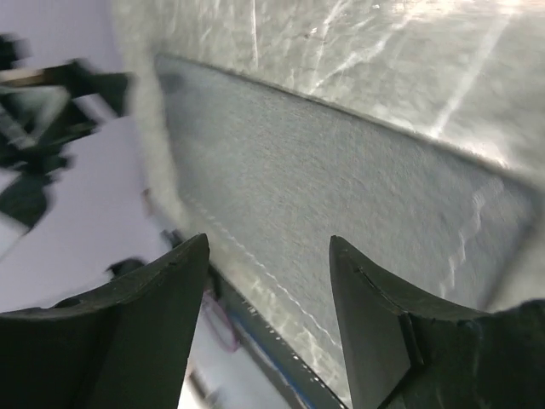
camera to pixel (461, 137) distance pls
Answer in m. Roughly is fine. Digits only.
0.18

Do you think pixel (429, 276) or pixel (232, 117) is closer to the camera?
pixel (429, 276)

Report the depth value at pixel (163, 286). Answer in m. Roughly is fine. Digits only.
0.09

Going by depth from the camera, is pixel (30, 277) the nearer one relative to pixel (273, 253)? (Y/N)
N.

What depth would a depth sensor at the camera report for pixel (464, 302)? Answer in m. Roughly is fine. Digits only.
0.21

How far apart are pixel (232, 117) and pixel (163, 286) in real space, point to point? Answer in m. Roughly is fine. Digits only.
0.31

